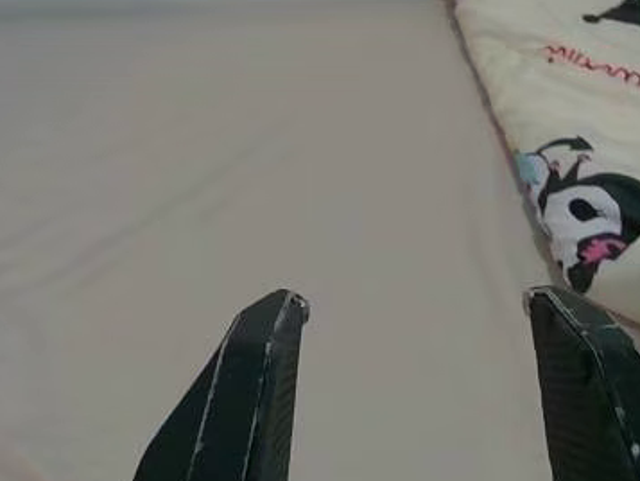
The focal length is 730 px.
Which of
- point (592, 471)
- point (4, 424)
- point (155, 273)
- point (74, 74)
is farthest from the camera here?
point (74, 74)

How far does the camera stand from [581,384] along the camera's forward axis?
0.087 metres

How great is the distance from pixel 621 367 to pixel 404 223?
0.571 metres

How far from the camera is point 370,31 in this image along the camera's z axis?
0.886 metres

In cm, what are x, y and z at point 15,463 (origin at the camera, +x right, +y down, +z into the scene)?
(-20.1, 14.7, 51.0)

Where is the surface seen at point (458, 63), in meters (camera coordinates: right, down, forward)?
(0.161, -0.205, 0.835)

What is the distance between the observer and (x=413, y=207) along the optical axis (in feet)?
2.189

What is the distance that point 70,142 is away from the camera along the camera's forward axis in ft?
2.540

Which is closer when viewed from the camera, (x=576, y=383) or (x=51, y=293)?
(x=576, y=383)

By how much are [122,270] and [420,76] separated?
0.399m

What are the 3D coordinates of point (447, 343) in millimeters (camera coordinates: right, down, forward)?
(97, 78, 558)

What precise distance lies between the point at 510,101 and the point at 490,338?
11.17 inches

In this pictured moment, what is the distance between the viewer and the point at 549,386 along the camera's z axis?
0.101m

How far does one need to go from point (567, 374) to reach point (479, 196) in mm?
594

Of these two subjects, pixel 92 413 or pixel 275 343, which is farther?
pixel 92 413

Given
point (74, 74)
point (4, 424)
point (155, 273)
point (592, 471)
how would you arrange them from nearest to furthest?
1. point (592, 471)
2. point (4, 424)
3. point (155, 273)
4. point (74, 74)

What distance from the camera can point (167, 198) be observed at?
0.698 m

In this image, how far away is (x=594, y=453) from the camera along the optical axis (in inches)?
3.21

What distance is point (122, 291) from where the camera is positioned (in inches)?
24.14

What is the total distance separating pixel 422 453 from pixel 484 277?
0.169 metres

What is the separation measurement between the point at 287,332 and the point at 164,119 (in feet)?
2.376

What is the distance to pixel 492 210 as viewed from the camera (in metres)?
0.657
